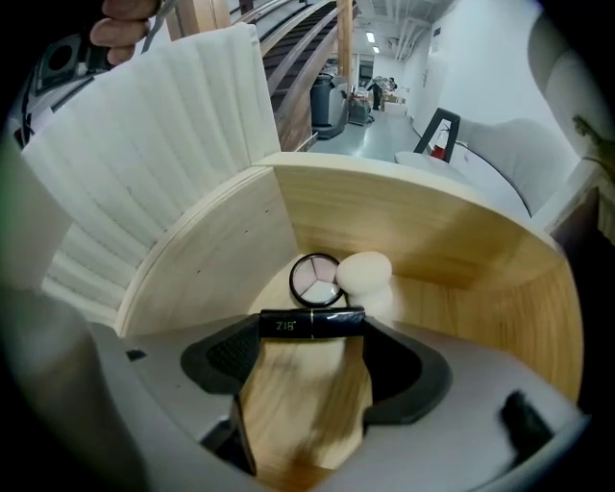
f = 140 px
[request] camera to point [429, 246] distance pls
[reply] Approximately 3.3 in
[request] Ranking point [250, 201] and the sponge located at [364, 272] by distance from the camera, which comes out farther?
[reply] The sponge located at [364, 272]
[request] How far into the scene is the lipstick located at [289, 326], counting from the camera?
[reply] Approximately 3.4 in
